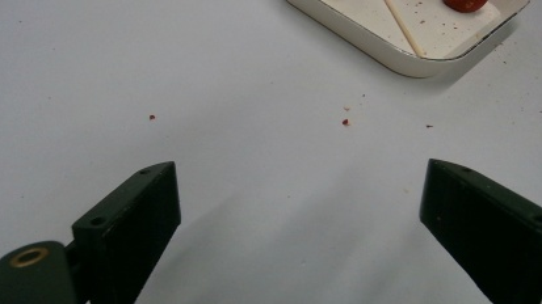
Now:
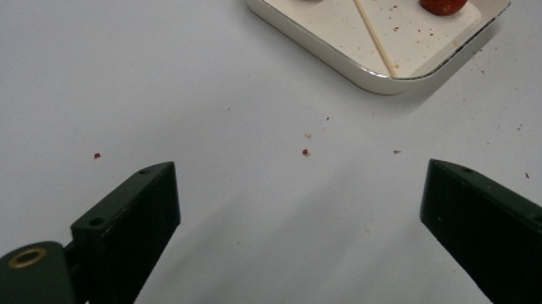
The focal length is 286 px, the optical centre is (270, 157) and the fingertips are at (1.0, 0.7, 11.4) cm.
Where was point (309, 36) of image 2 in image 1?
[343, 19]
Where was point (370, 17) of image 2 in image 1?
[398, 11]
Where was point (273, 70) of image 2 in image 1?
[310, 52]
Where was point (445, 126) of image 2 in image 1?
[472, 107]
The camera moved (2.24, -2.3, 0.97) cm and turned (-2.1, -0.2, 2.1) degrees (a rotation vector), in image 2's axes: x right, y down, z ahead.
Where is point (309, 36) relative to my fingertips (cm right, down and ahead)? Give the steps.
In image 1: (343, 19)
Lens distortion: small
Corrected for the turn = (343, 19) rotated by (2.1, 0.2, -2.1) degrees = (340, 3)
Disparity in y = 3 - 36 = -33 px
Pixels from centre = 3 - 157 = -154 px
Depth = (focal length * move down - pixels from centre * move ahead) / disparity = (286 * (-2.3) - (-154) * 0.97) / (-33) = (-657.8 - (-149.38)) / (-33) = -508.42 / (-33) = 15.4 cm
Right of the camera = (x - centre x) * depth / focal length = (309 - 270) * 15.4 / 286 = 2.1 cm
Down from the camera = (y - centre y) * depth / focal length = (36 - 157) * 15.4 / 286 = -6.5 cm
From the fingertips = (right, down, depth) - fingertips = (2.1, -6.5, 15.4) - (1.0, 0.7, 11.4) = (1.1, -7.2, 4.0) cm
Between the fingers? no
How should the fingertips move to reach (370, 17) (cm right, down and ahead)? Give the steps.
In image 1: (398, 11)
Lens distortion: small
Corrected for the turn = (398, 11) rotated by (2.1, 0.2, -2.1) degrees = (396, -7)
Disparity in x = 396 - 370 = 26 px
Pixels from centre = 396 - 270 = 126 px
Depth = (focal length * move right - pixels from centre * move ahead) / disparity = (286 * 2.24 - 126 * 0.97) / 26 = (640.64 - 122.22) / 26 = 518.42 / 26 = 19.9 cm
Right of the camera = (x - centre x) * depth / focal length = (370 - 270) * 19.9 / 286 = 7.0 cm
Down from the camera = (y - centre y) * depth / focal length = (17 - 157) * 19.9 / 286 = -9.7 cm
From the fingertips = (right, down, depth) - fingertips = (7.0, -9.7, 19.9) - (1.0, 0.7, 11.4) = (6.0, -10.4, 8.5) cm
Between the fingers? no
